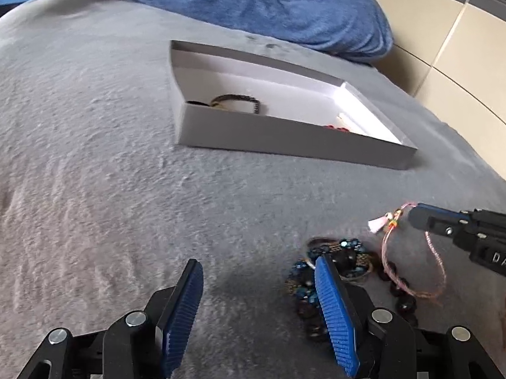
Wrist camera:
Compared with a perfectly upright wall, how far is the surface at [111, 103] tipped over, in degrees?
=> 90
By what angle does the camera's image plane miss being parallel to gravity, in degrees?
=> 38
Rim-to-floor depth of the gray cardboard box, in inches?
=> 1.3
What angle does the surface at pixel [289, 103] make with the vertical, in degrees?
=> 88
